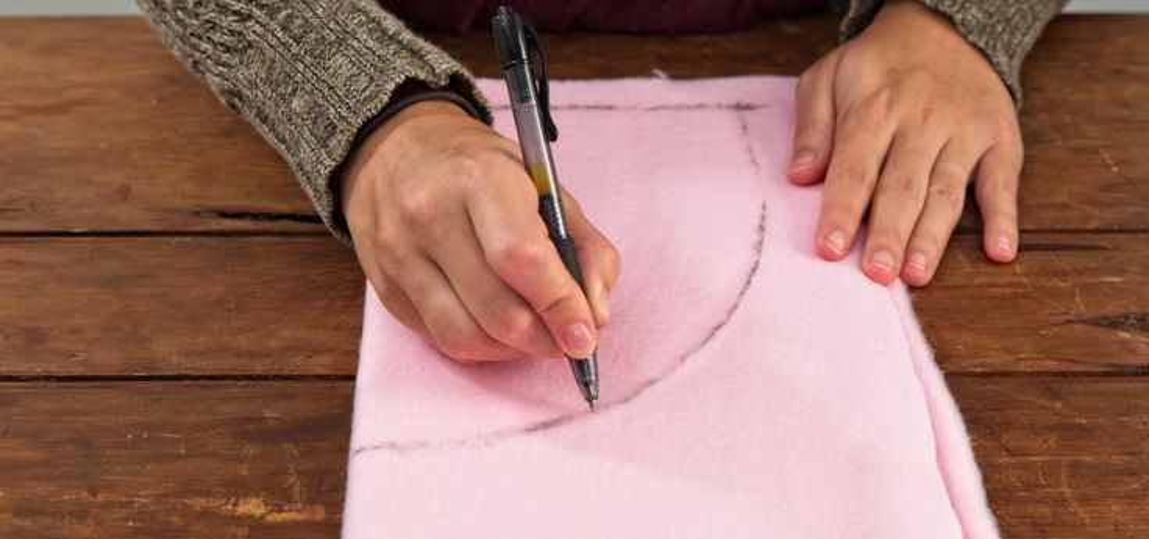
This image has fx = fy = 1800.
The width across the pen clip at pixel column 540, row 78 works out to 0.5 cm.
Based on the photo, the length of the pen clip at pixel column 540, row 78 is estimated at 4.2 cm.
